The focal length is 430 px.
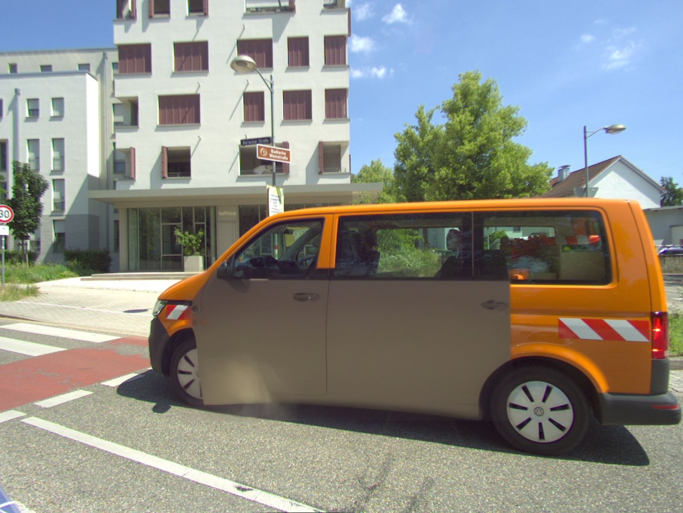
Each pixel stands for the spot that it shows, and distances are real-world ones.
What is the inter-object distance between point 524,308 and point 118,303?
12.0 metres

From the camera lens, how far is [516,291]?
3264 millimetres

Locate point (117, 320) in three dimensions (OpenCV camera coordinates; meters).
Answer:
(-4.99, 1.39, 9.13)

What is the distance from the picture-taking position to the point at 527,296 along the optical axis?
3.23 m

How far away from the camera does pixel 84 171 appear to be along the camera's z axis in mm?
29116

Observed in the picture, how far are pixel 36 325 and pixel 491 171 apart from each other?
77.9 feet

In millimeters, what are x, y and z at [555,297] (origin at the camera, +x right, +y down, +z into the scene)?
(1531, 289, 3205)

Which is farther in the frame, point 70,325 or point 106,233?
point 106,233

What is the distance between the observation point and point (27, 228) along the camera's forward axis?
2313 centimetres

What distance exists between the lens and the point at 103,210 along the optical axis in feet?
100.0

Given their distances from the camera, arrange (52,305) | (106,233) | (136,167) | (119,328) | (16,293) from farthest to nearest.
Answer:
(106,233) → (136,167) → (16,293) → (52,305) → (119,328)

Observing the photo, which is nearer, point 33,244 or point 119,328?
point 119,328

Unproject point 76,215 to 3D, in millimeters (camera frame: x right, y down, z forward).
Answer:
(-18953, -2848, 29007)

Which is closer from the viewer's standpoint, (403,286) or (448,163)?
(403,286)

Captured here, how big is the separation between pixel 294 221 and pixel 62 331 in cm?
659

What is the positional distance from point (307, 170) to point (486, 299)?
808 inches

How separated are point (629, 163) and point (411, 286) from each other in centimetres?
4893

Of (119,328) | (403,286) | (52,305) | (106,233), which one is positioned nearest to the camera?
(403,286)

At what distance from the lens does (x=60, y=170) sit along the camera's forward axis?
29210 mm

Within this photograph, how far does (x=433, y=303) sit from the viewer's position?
134 inches

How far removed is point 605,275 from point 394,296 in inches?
61.9

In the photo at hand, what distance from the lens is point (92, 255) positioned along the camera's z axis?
25.0 meters

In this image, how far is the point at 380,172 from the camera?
62514mm
